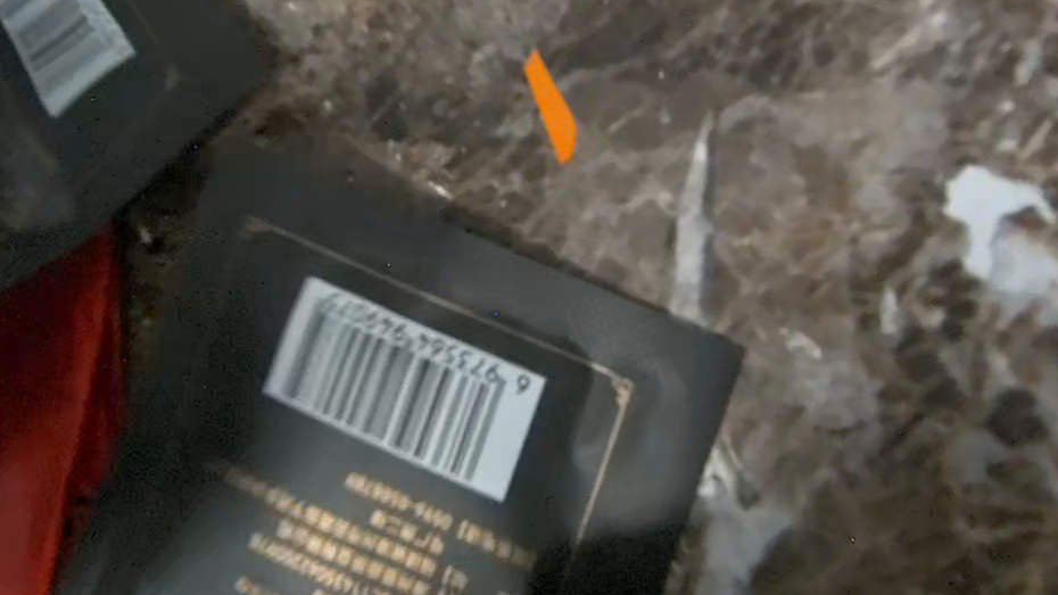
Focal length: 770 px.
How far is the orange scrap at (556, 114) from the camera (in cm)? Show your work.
Physical size: about 1.5 cm
Endpoints: (531, 53), (573, 156)
Size in pixels = sqrt((573 - 531)^2 + (156 - 53)^2) = 111 px
Distance = focal length * physical size / size in pixels = 770 * 1.5 / 111 = 10.4 cm
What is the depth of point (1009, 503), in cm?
8.2
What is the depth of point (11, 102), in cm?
13.2
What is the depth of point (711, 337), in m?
0.095
